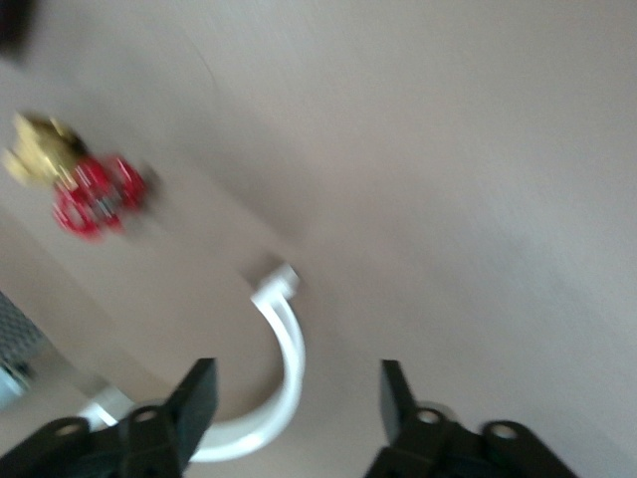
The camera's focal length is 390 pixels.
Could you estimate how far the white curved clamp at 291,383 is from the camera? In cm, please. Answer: 25.7 cm
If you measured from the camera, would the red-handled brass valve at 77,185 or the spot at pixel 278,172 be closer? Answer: The red-handled brass valve at 77,185
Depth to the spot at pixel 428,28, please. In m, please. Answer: 0.207 m
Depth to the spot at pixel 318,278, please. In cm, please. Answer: 25.8 cm
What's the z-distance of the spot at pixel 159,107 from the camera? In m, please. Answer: 0.228 m
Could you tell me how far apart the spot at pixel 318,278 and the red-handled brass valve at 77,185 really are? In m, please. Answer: 0.148 m
